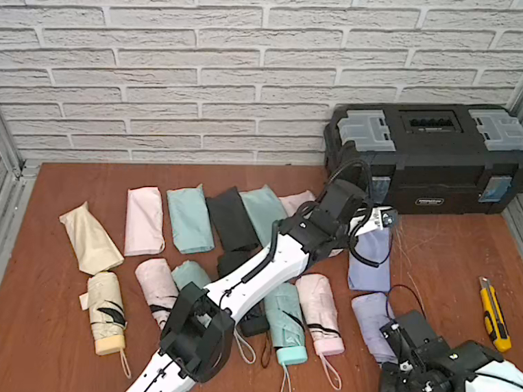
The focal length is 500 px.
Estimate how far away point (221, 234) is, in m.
1.083
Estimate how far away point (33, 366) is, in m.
0.910
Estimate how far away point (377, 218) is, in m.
0.919
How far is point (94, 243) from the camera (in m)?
1.044
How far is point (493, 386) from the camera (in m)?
0.568
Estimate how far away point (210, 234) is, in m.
1.080
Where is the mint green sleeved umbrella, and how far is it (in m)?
(188, 215), 1.117 m
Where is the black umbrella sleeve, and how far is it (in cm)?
(232, 225), 109.8 cm
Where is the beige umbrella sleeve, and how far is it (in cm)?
(94, 249), 104.0 cm
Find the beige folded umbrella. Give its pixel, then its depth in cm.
(102, 301), 94.7 cm
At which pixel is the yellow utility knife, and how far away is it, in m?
(493, 318), 0.955 m
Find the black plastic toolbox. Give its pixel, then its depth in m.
(456, 158), 1.020 m
